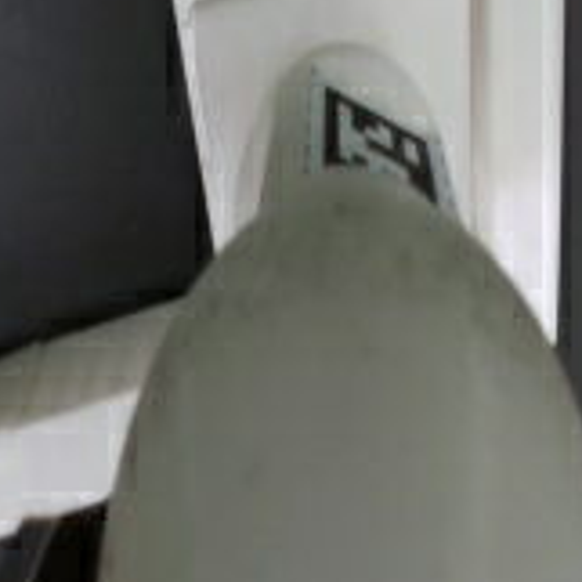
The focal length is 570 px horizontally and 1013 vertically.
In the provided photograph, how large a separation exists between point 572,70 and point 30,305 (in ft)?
0.627

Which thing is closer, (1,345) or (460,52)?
(460,52)

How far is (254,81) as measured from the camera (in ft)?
0.397

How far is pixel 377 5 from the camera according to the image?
0.118m

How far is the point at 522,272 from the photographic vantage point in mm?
174

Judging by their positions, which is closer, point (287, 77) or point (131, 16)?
point (287, 77)

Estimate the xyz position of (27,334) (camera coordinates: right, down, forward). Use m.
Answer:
(-0.093, 0.008, 0.206)

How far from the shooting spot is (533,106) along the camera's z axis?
159 mm

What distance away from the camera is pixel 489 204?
0.551 ft

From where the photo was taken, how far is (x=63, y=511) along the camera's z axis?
19.0 cm

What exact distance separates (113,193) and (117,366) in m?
0.033

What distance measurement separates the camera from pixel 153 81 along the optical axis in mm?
185

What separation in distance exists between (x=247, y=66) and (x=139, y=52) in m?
0.075

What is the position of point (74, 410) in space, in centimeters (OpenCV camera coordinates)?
(-6.8, 2.1, 18.4)

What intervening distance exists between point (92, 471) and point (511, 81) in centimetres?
14.4

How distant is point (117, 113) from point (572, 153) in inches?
6.11

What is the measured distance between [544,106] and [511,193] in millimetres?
16

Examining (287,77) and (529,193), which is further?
(529,193)

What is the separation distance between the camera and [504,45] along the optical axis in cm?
15.4

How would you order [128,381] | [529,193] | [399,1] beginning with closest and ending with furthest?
[399,1] < [529,193] < [128,381]

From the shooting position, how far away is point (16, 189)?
0.193m

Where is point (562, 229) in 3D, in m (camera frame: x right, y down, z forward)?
(0.098, -0.013, 0.203)

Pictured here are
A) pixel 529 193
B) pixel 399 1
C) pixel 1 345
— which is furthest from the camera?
pixel 1 345
